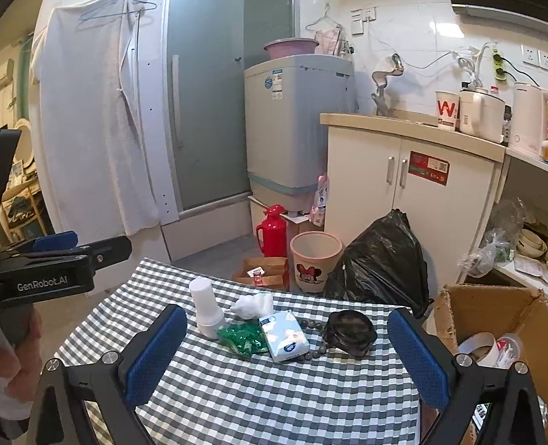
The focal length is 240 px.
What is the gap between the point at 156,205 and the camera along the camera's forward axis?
47.09 inches

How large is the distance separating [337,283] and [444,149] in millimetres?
608

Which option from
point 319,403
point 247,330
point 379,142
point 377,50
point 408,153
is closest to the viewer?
point 319,403

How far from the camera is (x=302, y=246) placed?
3.725ft

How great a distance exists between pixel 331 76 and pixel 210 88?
0.651m

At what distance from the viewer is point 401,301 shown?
0.693 meters

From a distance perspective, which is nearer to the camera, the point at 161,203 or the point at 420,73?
the point at 420,73

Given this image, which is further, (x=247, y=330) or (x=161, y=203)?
(x=161, y=203)

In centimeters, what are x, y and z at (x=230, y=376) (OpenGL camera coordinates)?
(-6.1, -20.5, -27.4)

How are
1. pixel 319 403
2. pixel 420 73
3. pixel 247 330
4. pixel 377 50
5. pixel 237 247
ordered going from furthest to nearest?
1. pixel 237 247
2. pixel 377 50
3. pixel 420 73
4. pixel 247 330
5. pixel 319 403

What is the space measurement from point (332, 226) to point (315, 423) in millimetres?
968

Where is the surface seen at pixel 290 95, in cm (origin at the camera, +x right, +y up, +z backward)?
(6.3, 55.1, -94.5)

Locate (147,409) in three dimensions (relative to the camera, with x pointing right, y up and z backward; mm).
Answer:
(-173, -241, -214)

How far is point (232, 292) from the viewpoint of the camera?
1.408ft

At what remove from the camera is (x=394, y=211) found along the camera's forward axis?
752 mm

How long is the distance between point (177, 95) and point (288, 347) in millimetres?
1259

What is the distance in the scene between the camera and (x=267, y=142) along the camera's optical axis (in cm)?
117.2

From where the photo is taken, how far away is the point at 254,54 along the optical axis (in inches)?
48.26

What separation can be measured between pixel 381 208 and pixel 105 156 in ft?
4.078

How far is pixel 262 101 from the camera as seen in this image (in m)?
1.093

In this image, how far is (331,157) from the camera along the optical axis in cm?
100.2

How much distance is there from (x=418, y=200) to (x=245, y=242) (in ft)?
3.630

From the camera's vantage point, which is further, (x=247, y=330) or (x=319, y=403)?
(x=247, y=330)
